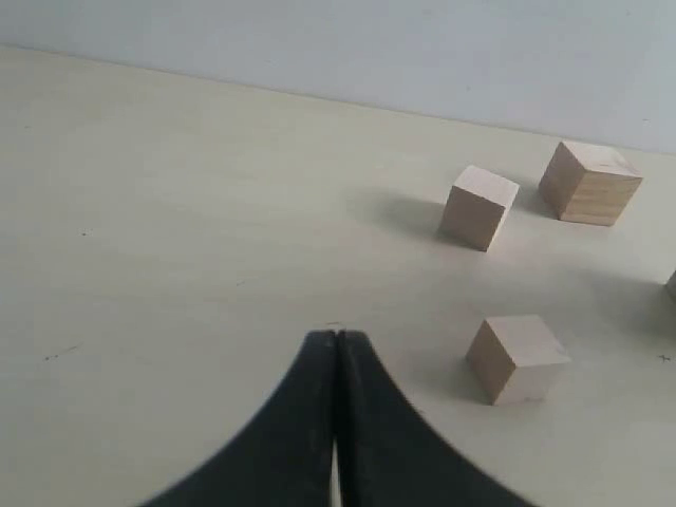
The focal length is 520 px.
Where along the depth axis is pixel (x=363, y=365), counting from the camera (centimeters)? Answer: 9.8 cm
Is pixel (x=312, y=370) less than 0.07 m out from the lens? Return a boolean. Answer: false
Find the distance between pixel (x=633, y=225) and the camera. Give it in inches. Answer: 21.3 in
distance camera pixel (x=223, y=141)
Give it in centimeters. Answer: 53.8 cm
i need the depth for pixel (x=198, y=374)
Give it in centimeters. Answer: 30.9 cm
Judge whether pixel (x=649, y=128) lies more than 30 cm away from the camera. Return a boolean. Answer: true
